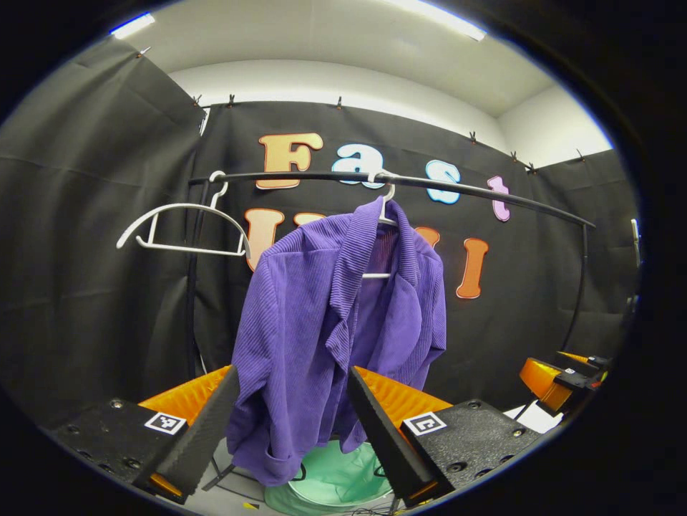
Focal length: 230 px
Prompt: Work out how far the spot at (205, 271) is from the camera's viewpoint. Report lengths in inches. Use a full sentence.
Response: The spot at (205, 271) appears at a camera distance of 31.3 in.

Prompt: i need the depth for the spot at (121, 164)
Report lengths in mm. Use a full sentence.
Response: The spot at (121, 164) is at a depth of 396 mm.

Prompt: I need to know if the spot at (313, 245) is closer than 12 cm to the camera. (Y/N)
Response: N

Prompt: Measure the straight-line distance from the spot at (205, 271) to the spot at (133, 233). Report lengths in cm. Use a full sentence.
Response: Taking depth into account, the spot at (205, 271) and the spot at (133, 233) are 35.6 cm apart.

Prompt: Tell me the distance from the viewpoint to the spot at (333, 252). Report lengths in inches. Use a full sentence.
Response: Along the camera's viewing axis, the spot at (333, 252) is 10.9 in out.

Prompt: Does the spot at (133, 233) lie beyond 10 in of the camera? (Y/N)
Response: Y

